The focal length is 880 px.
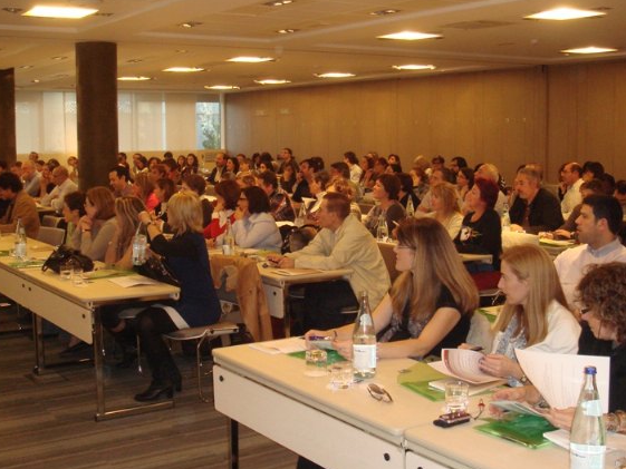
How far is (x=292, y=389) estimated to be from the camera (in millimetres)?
3589

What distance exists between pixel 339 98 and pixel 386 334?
18.9 metres

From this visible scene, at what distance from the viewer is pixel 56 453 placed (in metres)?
5.32

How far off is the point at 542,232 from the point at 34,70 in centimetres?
1328

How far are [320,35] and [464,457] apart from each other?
388 inches

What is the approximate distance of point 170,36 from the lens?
11.9 m

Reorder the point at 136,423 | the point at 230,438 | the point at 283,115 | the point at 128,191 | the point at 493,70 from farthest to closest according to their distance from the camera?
the point at 283,115 → the point at 493,70 → the point at 128,191 → the point at 136,423 → the point at 230,438

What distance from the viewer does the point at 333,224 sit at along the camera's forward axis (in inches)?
280

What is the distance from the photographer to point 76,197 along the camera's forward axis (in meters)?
7.98

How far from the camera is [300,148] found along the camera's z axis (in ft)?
81.0

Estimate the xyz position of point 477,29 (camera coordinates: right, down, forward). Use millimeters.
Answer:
(2126, -2662, 11421)

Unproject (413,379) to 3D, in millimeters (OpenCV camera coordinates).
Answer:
(415, 599, 3656)

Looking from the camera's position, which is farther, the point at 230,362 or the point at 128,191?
the point at 128,191

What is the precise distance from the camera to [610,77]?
16.5 meters

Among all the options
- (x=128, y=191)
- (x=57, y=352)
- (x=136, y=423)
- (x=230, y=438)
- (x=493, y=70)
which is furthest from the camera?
(x=493, y=70)

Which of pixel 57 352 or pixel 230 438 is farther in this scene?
pixel 57 352

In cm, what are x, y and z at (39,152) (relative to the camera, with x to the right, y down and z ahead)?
(-805, -243, 2594)

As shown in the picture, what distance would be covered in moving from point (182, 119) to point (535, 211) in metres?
19.8

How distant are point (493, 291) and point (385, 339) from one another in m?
2.90

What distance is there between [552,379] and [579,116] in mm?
15182

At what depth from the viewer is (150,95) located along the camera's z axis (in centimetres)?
2702

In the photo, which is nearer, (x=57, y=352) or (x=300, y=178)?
(x=57, y=352)

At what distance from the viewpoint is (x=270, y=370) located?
12.6 feet
